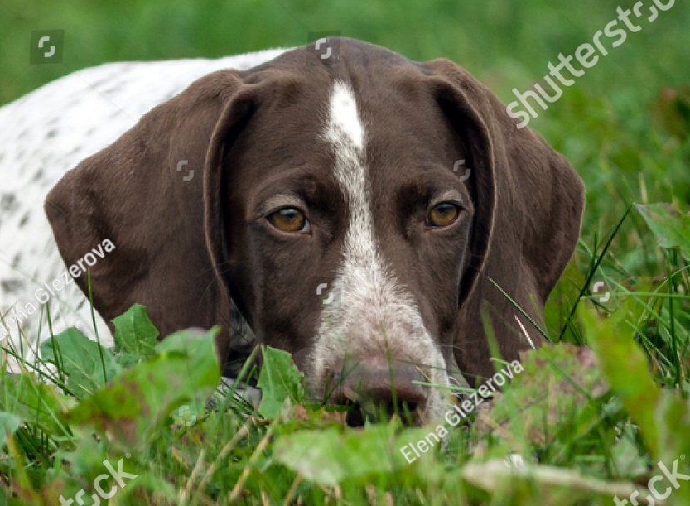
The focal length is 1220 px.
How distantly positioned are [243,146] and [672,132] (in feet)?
7.02

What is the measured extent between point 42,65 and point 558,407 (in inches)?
217

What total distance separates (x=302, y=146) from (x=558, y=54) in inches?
164

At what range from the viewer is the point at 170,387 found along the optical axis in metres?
2.63

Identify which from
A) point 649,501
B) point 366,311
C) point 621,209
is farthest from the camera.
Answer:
point 621,209

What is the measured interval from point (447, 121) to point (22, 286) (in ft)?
5.01

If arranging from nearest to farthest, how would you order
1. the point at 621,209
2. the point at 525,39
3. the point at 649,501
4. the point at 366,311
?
1. the point at 649,501
2. the point at 366,311
3. the point at 621,209
4. the point at 525,39

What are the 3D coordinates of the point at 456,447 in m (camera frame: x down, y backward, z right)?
(0.44, -2.74, 0.25)

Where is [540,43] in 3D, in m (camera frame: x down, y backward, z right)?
(-1.22, -7.28, 1.14)

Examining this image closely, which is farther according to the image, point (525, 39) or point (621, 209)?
point (525, 39)

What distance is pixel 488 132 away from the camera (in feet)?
11.1

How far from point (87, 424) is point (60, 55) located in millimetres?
5316

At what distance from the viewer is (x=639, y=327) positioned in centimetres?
316

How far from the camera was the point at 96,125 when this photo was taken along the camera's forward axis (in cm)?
419

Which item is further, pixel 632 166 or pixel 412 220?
pixel 632 166

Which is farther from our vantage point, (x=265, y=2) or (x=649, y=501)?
(x=265, y=2)

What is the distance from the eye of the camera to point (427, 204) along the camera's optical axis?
10.6 ft

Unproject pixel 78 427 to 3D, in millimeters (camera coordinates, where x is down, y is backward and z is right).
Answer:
(384, -2663, -587)

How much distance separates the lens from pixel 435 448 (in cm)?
259

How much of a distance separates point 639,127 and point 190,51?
3.30 meters

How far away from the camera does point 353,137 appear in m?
3.23

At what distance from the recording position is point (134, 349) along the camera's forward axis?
319 centimetres

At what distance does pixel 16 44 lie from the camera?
25.8ft
